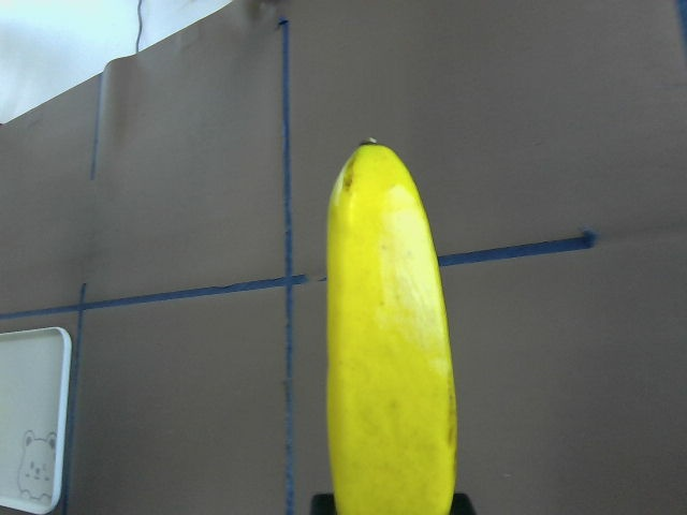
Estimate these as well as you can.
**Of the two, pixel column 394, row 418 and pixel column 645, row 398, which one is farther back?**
Pixel column 645, row 398 lies farther out.

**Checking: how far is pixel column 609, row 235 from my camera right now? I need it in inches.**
Approximately 15.3 inches.

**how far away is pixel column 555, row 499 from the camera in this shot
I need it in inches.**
That's 14.8 inches.

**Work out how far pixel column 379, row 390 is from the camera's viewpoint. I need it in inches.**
That's 4.4 inches.

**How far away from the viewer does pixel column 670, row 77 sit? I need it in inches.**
It's roughly 15.2 inches from the lens.

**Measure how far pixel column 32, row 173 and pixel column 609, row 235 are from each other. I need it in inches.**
Just about 37.6 inches.

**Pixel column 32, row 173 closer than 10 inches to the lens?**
no

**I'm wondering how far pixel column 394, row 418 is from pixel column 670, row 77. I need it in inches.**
Around 16.0 inches.

